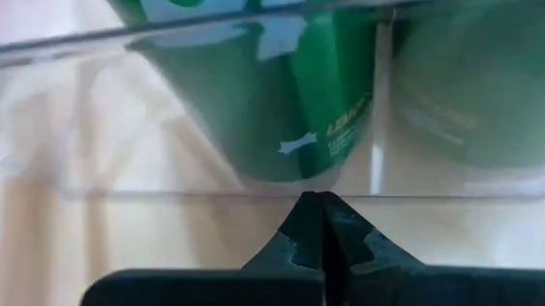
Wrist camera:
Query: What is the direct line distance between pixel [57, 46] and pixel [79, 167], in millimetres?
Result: 124 millimetres
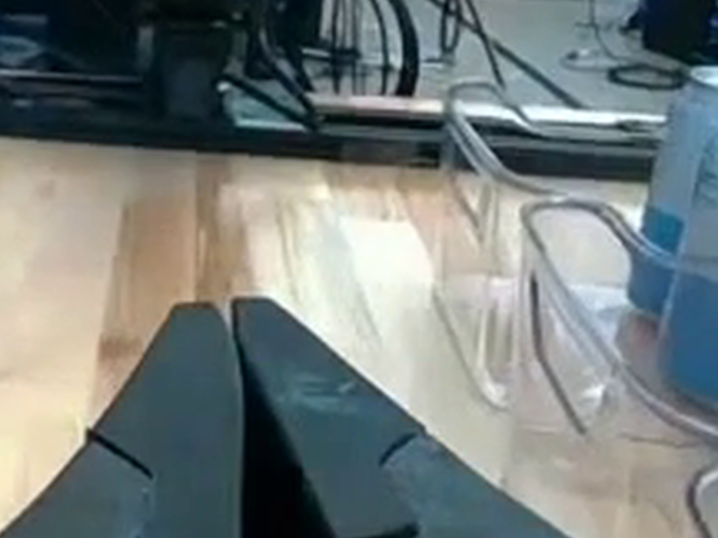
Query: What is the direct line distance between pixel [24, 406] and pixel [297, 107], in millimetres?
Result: 411 millimetres
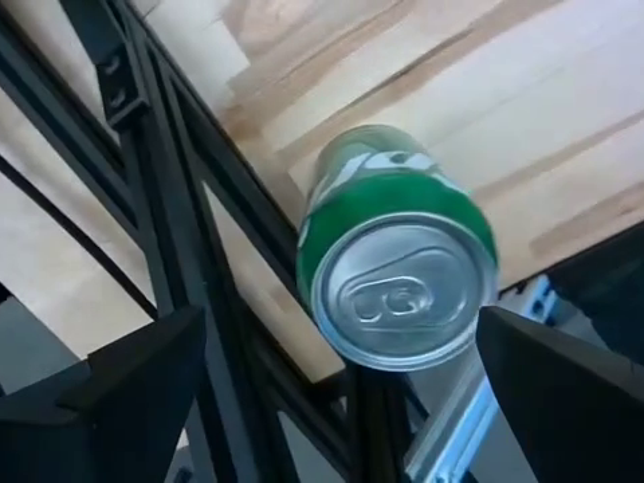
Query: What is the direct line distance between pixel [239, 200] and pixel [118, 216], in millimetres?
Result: 71 millimetres
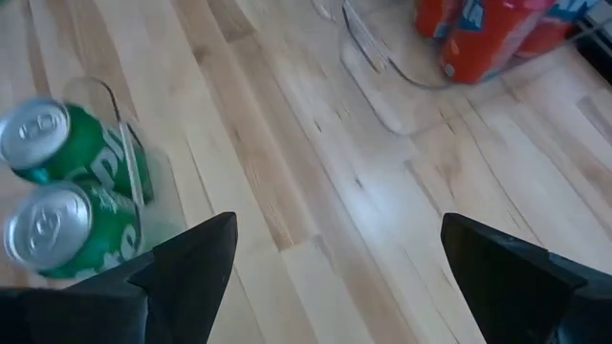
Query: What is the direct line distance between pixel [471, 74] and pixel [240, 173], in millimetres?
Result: 263 millimetres
